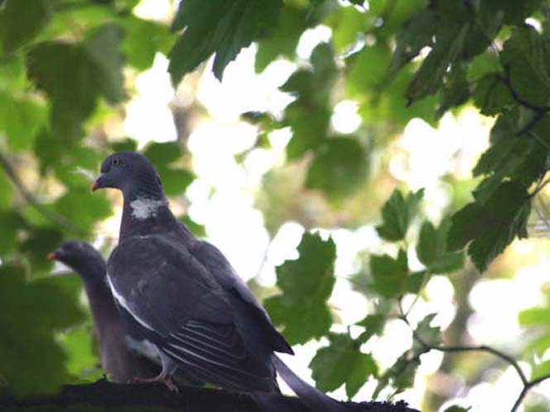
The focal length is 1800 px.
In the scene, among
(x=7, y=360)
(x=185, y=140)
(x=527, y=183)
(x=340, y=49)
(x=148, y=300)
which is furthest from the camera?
(x=185, y=140)

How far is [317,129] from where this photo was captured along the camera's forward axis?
879 centimetres

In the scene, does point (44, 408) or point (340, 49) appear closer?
point (44, 408)

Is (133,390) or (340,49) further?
(340,49)

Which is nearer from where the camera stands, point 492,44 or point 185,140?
point 492,44

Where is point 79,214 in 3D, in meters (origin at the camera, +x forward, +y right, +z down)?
(9.27, -1.01, 0.04)

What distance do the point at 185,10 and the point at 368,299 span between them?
15851 millimetres

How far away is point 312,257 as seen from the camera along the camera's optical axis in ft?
20.9

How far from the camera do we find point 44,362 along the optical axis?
2866mm

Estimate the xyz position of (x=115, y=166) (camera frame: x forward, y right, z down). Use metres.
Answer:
(9.24, -0.82, -0.21)

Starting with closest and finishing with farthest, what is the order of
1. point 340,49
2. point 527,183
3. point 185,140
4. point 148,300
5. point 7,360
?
1. point 7,360
2. point 527,183
3. point 148,300
4. point 340,49
5. point 185,140

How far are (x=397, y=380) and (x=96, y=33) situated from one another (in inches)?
77.3

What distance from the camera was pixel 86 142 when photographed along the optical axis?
11103 mm

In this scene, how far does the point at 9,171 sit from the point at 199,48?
3.81 meters

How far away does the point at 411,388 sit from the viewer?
6070 millimetres

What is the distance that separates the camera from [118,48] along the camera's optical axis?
456cm

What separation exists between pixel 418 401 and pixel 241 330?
586 inches

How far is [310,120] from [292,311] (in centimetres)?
225

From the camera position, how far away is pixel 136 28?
9.29 m

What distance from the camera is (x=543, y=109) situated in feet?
15.4

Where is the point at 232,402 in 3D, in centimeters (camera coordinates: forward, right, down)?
(569, -14, 62)

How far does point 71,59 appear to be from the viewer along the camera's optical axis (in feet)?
13.5

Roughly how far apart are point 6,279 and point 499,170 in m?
2.20
